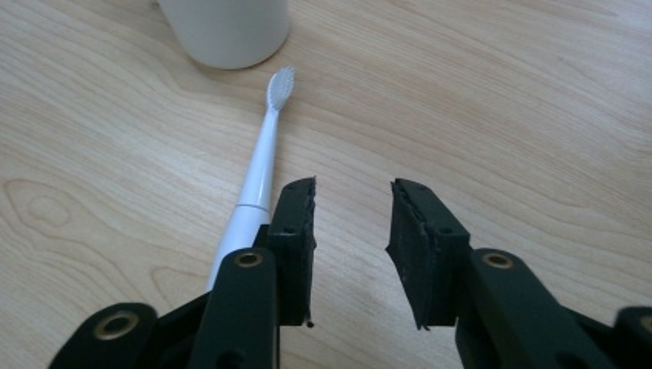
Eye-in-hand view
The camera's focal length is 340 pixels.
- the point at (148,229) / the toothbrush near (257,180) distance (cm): 5.9
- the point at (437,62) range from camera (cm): 20.7
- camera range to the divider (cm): Not found.
